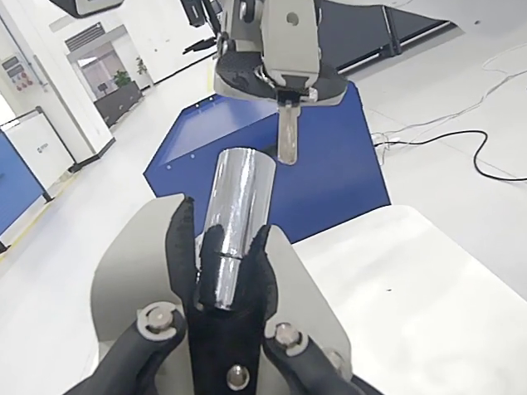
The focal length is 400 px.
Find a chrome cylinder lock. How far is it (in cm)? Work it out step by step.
Pixel: (235, 205)
Opposite edges: (205, 221), (257, 232)
Size in the image = sqrt((257 - 205)**2 + (232 - 221)**2) = 53 px
Actual size ~ 1.7 cm
Distance from the camera = focal length * actual size / size in the image = 400 * 1.7 / 53 = 12.8 cm
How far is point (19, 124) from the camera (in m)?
5.45
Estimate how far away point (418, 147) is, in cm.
213.2
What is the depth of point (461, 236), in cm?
142.6
